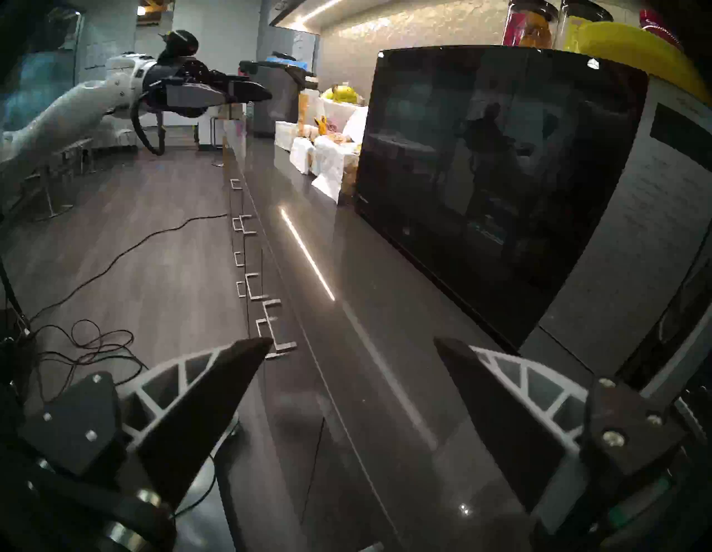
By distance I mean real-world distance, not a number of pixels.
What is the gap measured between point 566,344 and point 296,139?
0.864 metres

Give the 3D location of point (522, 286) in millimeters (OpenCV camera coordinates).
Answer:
(176, 18, 266)

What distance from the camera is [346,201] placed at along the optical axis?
60.7 cm

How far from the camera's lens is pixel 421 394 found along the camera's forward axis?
233 millimetres

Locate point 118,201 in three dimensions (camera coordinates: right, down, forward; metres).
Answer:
(-2.300, -0.666, 2.320)

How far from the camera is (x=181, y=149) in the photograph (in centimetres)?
428.8

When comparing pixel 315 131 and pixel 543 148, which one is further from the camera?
pixel 315 131

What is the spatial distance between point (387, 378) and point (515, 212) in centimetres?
21.0

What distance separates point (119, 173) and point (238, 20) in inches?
111.40

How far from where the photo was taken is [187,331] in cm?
126.8

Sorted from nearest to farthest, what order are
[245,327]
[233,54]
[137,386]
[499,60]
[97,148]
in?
[137,386] < [499,60] < [245,327] < [97,148] < [233,54]

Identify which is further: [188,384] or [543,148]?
[543,148]

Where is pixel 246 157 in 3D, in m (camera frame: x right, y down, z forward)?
(-0.347, -0.367, 0.851)

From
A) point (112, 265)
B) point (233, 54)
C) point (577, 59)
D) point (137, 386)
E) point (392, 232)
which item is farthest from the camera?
point (233, 54)

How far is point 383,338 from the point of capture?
284 mm

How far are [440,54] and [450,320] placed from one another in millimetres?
341

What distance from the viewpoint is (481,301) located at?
31.3 centimetres

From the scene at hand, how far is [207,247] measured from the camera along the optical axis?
6.294ft

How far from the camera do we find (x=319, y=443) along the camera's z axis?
27.8 centimetres

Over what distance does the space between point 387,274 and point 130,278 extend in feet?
5.889

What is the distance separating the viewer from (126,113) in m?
0.341

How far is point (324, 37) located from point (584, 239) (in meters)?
2.026

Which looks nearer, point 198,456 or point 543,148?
point 198,456
